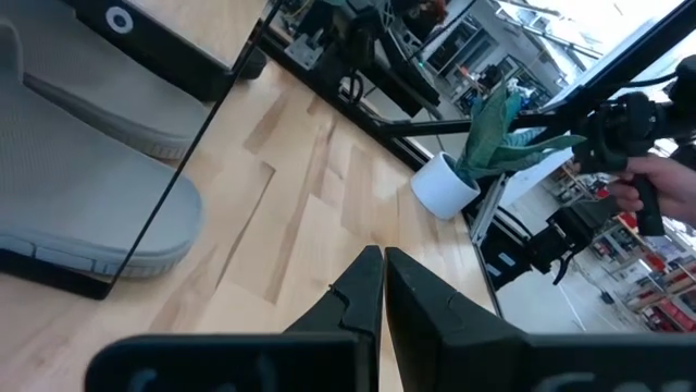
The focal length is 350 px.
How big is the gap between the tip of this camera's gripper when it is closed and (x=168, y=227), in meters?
0.152

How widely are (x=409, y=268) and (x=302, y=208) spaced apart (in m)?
0.273

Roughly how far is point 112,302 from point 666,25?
0.609m

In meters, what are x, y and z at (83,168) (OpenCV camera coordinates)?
(-0.154, -0.018, 0.200)

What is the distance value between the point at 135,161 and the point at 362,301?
21.4 cm

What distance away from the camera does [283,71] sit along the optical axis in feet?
1.854

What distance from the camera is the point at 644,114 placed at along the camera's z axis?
16.53 inches

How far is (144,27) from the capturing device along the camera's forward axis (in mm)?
112

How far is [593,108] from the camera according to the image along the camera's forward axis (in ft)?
1.665

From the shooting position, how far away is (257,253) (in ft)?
0.900

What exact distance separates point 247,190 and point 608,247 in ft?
16.682

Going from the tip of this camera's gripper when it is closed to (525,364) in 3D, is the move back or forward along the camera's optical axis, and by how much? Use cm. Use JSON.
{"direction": "back", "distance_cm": 7.4}

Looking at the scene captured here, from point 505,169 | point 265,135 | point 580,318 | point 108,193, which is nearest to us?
point 108,193

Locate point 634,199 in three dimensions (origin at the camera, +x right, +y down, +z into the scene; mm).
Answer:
(352, 0, 433)

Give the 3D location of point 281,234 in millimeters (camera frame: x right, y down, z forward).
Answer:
(-61, 31, 307)

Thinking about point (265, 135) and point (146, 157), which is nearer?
point (146, 157)

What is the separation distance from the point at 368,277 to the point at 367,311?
0.016 meters

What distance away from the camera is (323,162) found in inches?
17.65

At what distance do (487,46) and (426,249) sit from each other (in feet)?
12.392

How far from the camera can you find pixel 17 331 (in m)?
0.152

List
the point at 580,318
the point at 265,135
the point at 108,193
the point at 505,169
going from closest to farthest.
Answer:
the point at 108,193 < the point at 265,135 < the point at 505,169 < the point at 580,318

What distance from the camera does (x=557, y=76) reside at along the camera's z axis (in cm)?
356.6

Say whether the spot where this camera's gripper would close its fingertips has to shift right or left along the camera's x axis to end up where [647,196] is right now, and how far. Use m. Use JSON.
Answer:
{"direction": "right", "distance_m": 0.350}

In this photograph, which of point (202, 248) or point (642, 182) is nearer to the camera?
point (202, 248)

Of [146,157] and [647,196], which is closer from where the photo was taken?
[146,157]

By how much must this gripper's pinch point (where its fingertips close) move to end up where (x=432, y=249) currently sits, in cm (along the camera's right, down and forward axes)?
(10.3, 5.1, 38.3)

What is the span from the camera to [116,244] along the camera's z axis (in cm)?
18.3
